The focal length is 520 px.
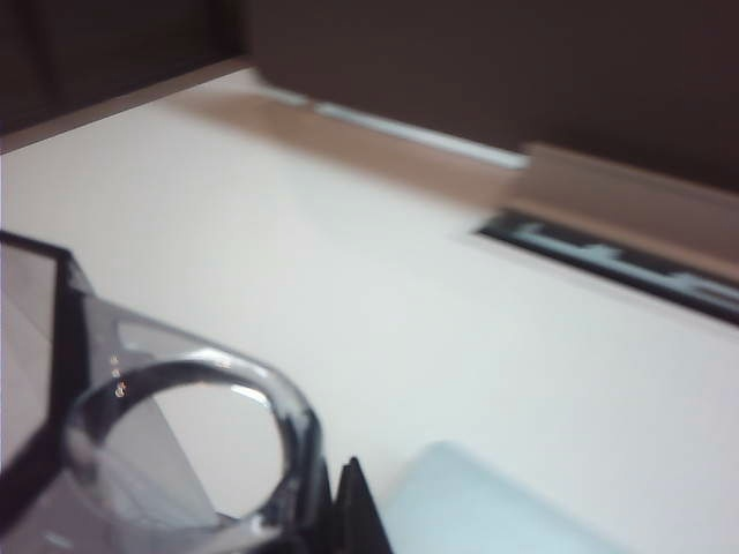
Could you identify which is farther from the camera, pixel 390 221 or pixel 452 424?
pixel 390 221

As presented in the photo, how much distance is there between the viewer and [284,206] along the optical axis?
1.738ft

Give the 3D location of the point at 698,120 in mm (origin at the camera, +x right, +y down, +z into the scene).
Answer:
(271, -130, 444)

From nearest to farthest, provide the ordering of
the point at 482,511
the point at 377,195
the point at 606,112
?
1. the point at 482,511
2. the point at 606,112
3. the point at 377,195

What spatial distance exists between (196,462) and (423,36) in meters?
0.465

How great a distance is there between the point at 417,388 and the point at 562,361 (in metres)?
0.106

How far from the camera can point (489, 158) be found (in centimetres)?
61.6

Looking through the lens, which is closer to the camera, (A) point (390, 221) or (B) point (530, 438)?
(B) point (530, 438)

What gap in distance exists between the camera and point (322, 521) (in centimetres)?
8.1

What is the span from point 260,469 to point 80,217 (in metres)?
0.346

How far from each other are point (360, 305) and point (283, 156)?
28.1cm

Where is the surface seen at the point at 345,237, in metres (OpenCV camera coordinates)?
(-0.028, -0.035, 0.487)

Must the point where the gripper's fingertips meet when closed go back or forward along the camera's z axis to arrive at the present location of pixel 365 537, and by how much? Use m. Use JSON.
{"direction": "back", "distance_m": 0.018}

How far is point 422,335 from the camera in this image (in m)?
0.387

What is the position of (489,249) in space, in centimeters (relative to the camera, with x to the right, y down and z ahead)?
(10.2, -2.3, 47.3)

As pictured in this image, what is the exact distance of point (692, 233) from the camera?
46.2cm

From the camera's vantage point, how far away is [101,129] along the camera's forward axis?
67.7 cm

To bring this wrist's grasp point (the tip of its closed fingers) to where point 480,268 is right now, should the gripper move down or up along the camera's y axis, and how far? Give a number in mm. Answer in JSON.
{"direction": "up", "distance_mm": 43}

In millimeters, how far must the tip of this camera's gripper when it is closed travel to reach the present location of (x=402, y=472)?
219

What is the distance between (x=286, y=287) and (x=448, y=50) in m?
0.310

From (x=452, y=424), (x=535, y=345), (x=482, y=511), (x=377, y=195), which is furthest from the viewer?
(x=377, y=195)

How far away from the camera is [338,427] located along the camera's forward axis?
32.3 cm

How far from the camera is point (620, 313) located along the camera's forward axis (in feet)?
1.332

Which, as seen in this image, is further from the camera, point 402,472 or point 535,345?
point 535,345

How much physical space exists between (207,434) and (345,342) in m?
0.111

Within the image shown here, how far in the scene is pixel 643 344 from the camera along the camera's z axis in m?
0.380

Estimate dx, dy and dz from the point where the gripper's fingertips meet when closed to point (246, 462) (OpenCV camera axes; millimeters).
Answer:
(-66, 71, 209)
